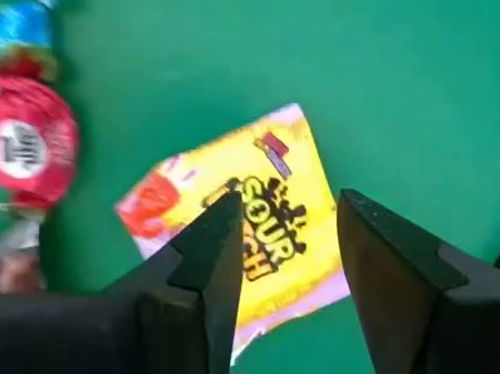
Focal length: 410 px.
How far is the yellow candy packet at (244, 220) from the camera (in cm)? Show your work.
Physical size ≈ 7.9 cm
Edge pixels: (200, 147), (302, 317)
Apparent size = √((302 − 200)² + (317 − 147)²) = 198 px
Depth = focal length × physical size ÷ apparent size = 410 × 7.9 ÷ 198 = 16.4 cm
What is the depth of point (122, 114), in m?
0.15
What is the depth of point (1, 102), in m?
0.13
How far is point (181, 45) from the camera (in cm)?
15.5
